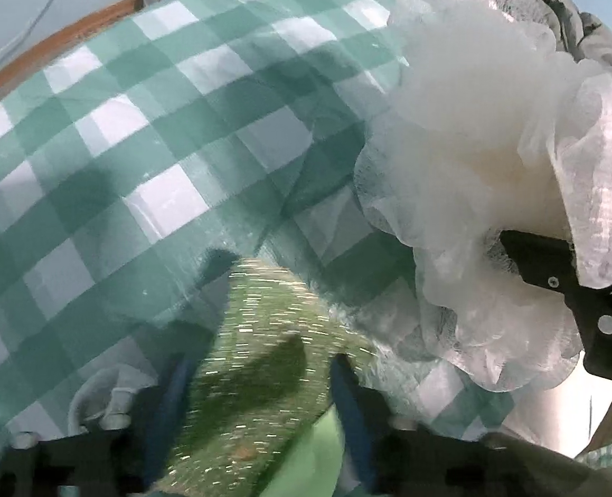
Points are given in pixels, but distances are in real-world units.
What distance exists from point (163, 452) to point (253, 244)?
101mm

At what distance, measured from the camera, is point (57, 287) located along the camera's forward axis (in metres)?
0.12

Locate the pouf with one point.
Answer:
(498, 173)

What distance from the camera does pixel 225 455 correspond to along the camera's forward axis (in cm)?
10.5

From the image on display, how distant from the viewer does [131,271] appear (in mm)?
135

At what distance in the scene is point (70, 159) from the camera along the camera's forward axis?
5.19 inches

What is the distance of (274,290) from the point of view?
0.419ft

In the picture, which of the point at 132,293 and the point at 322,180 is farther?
the point at 322,180

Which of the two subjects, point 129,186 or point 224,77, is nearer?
point 129,186

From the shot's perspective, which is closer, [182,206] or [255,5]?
[182,206]

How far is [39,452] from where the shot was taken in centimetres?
4.9

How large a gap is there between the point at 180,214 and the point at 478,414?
225mm

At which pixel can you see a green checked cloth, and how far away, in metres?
(76,215), 0.130 metres

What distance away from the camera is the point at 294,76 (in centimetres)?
17.3

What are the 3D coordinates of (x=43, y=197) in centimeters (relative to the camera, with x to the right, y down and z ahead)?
(-13.4, -3.0, 12.5)

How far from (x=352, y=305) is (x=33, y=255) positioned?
6.61 inches

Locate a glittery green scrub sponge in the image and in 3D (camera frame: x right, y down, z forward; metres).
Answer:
(255, 385), at (-0.019, 0.054, 0.118)

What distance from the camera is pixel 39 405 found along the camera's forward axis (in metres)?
0.11

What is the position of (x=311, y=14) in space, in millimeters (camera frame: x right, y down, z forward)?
(10, -164, 184)

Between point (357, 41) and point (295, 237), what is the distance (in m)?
0.15
